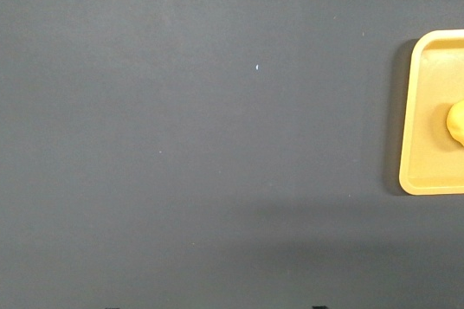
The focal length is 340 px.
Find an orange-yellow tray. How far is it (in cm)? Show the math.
Location: (458, 65)
Opposite edges: (456, 30), (456, 193)
Apparent size = 193 - 30 = 163 px
True size ≈ 26.5 cm
Depth = focal length × true size / apparent size = 340 × 26.5 / 163 = 55.3 cm
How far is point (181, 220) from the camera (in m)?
0.624
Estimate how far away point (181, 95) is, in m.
0.561
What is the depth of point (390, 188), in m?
0.608
